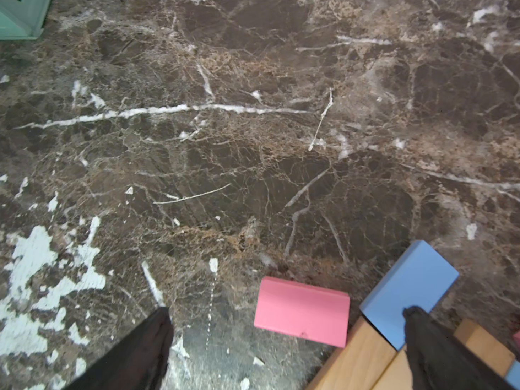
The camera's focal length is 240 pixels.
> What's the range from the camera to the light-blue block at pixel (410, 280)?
Approximately 15.6 centimetres.
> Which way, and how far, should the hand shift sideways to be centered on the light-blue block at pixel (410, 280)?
Best guess: 7.9 centimetres right.
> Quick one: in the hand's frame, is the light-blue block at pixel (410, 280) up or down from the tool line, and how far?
It's 3.4 centimetres down in the gripper's frame.
